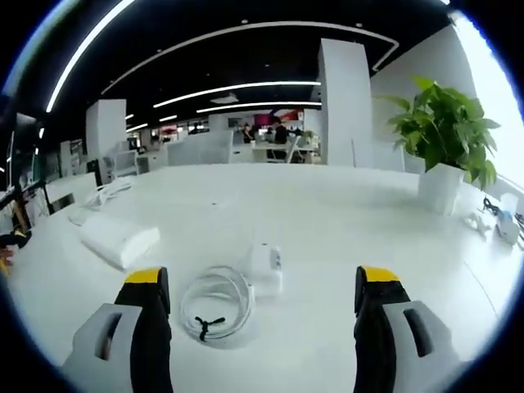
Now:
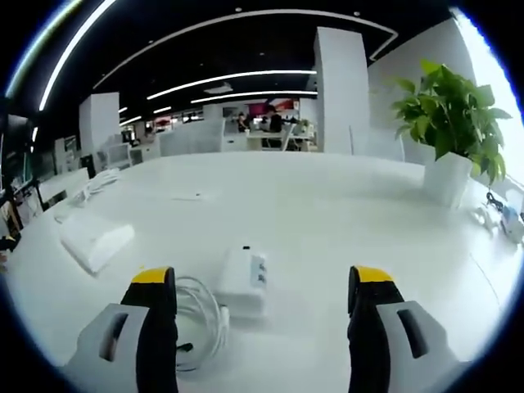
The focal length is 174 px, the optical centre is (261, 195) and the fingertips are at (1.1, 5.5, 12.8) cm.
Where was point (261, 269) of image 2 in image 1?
[278, 258]
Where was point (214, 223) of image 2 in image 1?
[232, 227]
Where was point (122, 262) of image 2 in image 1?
[149, 259]
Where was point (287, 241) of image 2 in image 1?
[296, 242]
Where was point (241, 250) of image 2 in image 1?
[260, 246]
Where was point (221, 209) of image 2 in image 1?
[237, 215]
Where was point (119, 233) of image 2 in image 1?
[148, 234]
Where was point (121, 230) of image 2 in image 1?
[149, 232]
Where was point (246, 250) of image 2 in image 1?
[265, 245]
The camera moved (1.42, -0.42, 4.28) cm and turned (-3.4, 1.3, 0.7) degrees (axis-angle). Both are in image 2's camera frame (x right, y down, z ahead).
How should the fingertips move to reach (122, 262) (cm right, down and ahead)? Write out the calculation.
Match in image 1: (149, 259)
Lens distortion: too large to triangulate
Depth by eye ≈ 15.1 cm
Right of the camera ≈ -17.2 cm
Down from the camera ≈ 8.2 cm
From the fingertips = (right, down, depth) − fingertips = (-17.2, 8.2, 15.1) − (1.1, 5.5, 12.8) = (-18.3, 2.7, 2.3) cm
Would the fingertips close on that exact spot? no
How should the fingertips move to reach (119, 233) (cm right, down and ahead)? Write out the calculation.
Match in image 1: (148, 234)
Lens distortion: too large to triangulate
Depth by eye ≈ 16.9 cm
Right of the camera ≈ -19.0 cm
Down from the camera ≈ 5.1 cm
From the fingertips = (right, down, depth) − fingertips = (-19.0, 5.1, 16.9) − (1.1, 5.5, 12.8) = (-20.1, -0.4, 4.1) cm
Would the fingertips close on that exact spot? no
